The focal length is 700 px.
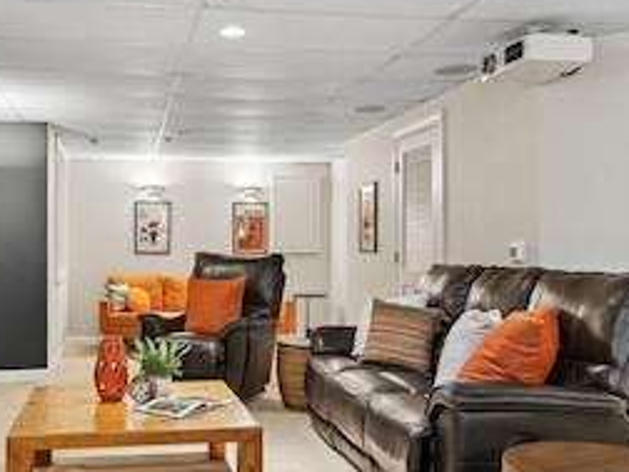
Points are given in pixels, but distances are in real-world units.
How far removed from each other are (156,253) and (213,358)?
13.5ft

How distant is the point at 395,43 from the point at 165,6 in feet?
4.60

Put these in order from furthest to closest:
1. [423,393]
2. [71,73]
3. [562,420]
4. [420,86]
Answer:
1. [420,86]
2. [71,73]
3. [423,393]
4. [562,420]

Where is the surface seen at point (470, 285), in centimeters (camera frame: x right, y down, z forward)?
(88, 30, 432)

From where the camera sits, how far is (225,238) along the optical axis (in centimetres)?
904

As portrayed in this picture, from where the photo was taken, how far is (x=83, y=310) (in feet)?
27.9

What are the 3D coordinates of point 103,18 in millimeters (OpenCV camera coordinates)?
(-1068, -1083, 3381)

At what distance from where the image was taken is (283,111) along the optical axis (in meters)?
5.86

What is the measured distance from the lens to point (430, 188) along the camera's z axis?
565cm

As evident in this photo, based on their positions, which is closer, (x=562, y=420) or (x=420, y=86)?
(x=562, y=420)

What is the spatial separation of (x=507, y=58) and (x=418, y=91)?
1305mm

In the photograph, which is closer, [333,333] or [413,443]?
[413,443]

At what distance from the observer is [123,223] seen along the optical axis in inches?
342

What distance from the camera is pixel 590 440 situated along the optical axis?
291 cm

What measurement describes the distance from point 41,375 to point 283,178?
4.41m

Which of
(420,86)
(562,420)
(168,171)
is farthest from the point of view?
(168,171)

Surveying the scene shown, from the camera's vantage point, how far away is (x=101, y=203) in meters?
8.61

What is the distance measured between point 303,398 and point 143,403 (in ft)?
7.03

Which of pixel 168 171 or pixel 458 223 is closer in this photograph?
pixel 458 223

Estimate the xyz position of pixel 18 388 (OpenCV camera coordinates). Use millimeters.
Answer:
(-2510, 1288, 5516)

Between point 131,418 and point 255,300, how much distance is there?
9.43ft

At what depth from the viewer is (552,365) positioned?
3.28 metres

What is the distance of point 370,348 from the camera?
4332mm
